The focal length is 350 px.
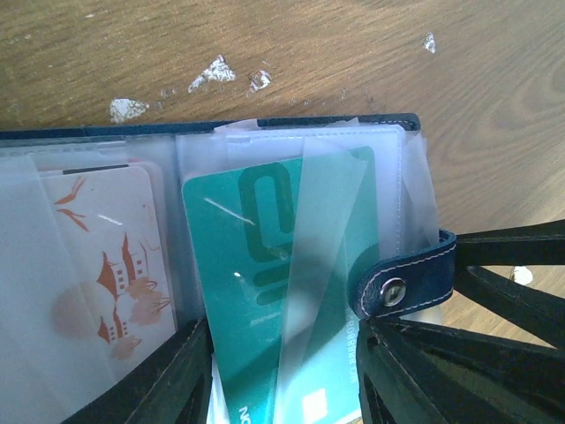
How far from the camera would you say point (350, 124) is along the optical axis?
0.11 meters

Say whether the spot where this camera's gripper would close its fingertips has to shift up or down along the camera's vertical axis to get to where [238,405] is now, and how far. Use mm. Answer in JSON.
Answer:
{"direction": "down", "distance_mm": 17}

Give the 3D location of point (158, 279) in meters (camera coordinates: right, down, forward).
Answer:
(-0.030, 0.016, 0.084)

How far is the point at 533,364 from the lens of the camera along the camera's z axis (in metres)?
0.07

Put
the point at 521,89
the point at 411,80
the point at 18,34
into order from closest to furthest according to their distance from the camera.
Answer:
the point at 18,34 < the point at 411,80 < the point at 521,89

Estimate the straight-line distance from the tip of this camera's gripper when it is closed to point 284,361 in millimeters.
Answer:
8

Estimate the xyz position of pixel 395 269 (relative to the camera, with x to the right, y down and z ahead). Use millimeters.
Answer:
(34, 16, 103)

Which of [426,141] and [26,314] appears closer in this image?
[26,314]

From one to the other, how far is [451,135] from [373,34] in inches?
1.95

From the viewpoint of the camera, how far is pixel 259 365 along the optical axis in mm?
95

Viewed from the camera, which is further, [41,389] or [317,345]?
[317,345]

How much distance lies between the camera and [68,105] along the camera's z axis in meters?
0.08

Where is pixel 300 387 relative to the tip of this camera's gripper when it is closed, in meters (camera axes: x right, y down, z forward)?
(0.005, 0.017, 0.007)

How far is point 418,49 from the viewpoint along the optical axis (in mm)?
118

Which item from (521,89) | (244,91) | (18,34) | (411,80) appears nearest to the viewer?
(18,34)

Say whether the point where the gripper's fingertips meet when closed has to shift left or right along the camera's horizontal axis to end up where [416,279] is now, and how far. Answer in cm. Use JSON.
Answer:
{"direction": "right", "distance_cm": 4.1}

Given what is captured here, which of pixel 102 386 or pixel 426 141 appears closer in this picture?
pixel 102 386

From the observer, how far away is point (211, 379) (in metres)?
0.10

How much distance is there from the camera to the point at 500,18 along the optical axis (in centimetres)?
13.3

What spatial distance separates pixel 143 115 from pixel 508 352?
100 mm

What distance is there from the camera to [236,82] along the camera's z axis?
0.09 m

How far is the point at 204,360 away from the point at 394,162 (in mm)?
78

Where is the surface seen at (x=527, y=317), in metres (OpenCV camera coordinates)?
(0.083, 0.034, 0.116)

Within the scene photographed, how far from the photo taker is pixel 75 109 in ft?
0.26

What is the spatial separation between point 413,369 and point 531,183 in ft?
0.46

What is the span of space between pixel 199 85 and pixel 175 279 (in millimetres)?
50
